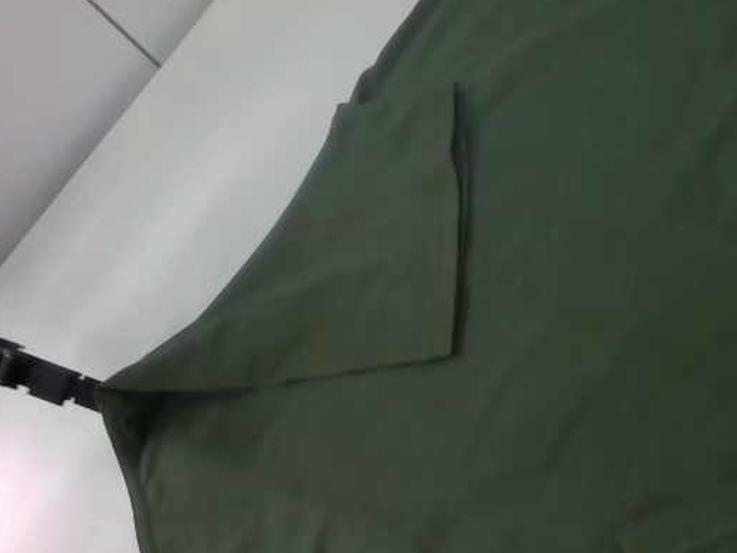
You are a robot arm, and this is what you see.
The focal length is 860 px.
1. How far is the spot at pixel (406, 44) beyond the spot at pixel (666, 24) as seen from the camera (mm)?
Roughly 137 millimeters.
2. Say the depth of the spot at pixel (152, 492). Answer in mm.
Roughly 500 millimeters.
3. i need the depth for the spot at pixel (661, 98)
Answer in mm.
Roughly 424 millimeters.
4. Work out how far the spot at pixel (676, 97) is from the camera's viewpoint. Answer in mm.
Roughly 419 millimeters.
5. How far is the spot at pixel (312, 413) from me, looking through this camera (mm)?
Roughly 454 millimeters.
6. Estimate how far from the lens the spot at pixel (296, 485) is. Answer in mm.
Roughly 433 millimeters.
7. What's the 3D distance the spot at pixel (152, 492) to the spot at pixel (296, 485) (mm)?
Roughly 113 millimeters.
